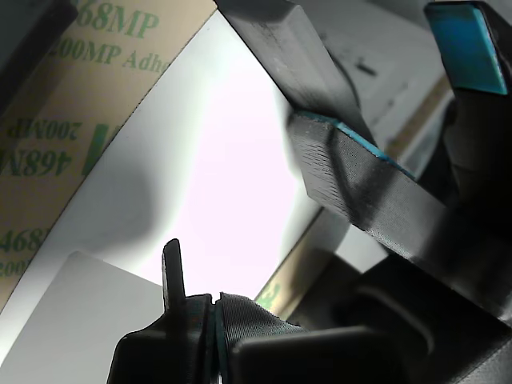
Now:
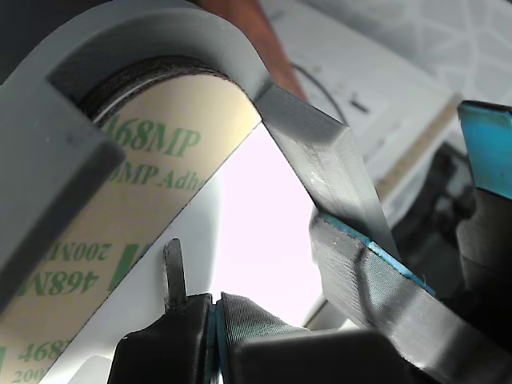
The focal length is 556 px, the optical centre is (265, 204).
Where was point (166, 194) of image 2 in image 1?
[130, 74]
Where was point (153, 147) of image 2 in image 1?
[113, 28]
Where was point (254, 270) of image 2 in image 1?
[233, 167]
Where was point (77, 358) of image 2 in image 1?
[58, 254]
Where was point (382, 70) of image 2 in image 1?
[386, 32]
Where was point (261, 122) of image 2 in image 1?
[217, 8]
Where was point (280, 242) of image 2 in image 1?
[256, 137]
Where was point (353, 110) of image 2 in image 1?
[359, 72]
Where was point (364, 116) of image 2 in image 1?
[371, 78]
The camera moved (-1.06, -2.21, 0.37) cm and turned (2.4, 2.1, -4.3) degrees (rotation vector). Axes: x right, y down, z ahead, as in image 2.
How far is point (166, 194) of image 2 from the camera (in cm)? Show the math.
Same point in image 1: (130, 74)
Lens distortion: too large to triangulate
Estimated depth ~ 10.3 cm
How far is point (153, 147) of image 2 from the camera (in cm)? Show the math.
Same point in image 1: (113, 28)
Lens distortion: too large to triangulate
Estimated depth ~ 9.4 cm
